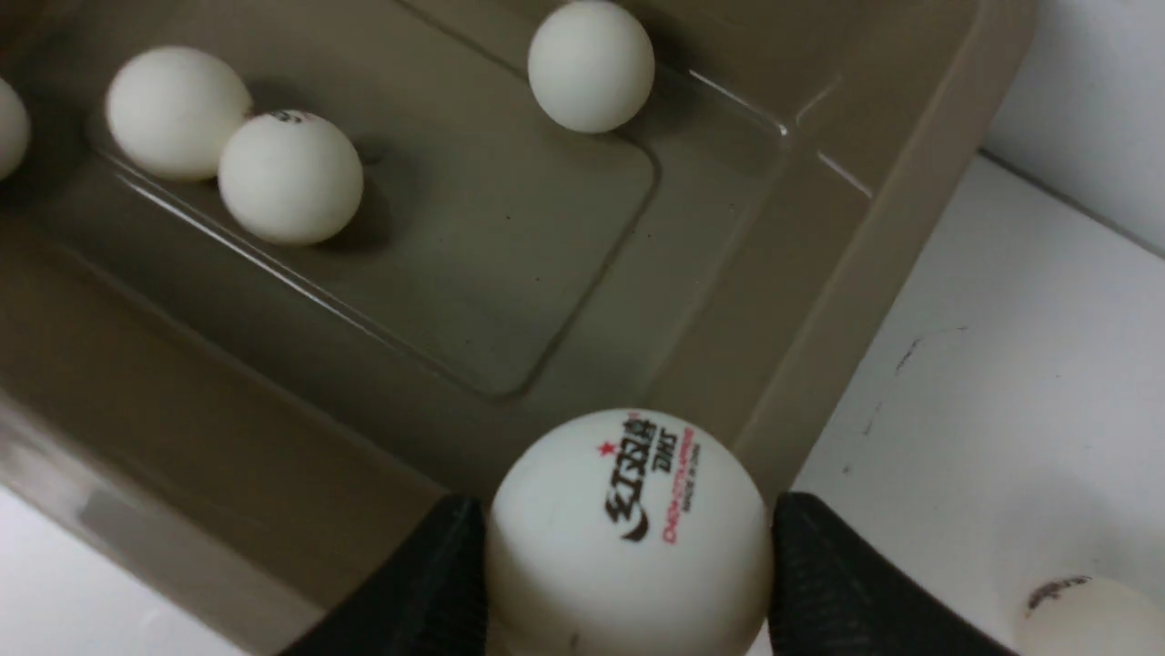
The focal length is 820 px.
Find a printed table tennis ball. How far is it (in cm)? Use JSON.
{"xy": [629, 548], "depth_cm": 9.9}
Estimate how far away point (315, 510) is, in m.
0.20
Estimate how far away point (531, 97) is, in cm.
28.3
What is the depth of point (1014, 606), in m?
0.25
